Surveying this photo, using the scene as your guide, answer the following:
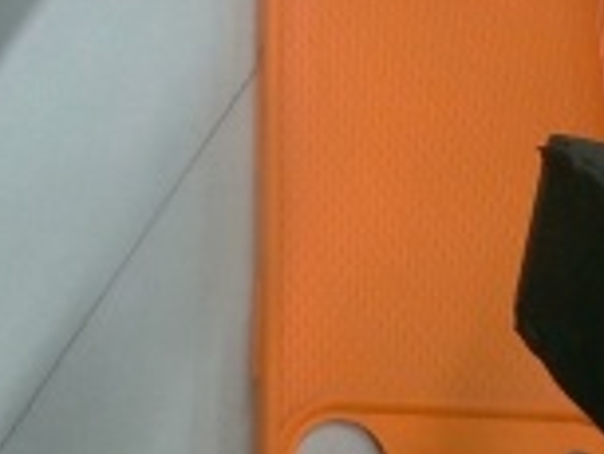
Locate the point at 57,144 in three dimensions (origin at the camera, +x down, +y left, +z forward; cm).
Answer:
(-1.6, 4.7, 15.9)

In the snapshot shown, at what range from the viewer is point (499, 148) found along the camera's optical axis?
7.02 inches

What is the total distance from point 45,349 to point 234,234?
0.041m

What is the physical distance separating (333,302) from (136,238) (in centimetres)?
3.8

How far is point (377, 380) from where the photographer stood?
157 millimetres

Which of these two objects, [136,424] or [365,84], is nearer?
[136,424]

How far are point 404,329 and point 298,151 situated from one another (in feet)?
0.129

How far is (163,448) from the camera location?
0.484 feet

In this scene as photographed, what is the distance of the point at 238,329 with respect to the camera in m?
0.157

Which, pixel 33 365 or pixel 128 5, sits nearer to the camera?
pixel 33 365

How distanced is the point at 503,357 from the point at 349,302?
3.0 cm

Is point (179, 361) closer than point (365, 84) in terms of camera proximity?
Yes

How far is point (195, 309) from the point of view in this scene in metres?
0.156

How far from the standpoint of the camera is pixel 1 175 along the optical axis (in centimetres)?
15.5

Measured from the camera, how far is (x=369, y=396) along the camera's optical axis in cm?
15.6

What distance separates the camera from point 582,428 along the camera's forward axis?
0.535ft

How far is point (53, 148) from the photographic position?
15.9 cm

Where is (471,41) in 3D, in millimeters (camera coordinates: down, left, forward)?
(-38, -34, 185)

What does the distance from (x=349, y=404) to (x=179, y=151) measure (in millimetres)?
57

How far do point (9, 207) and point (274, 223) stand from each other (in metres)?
0.049

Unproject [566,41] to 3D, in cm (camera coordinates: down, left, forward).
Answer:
(-3.8, -5.4, 19.0)
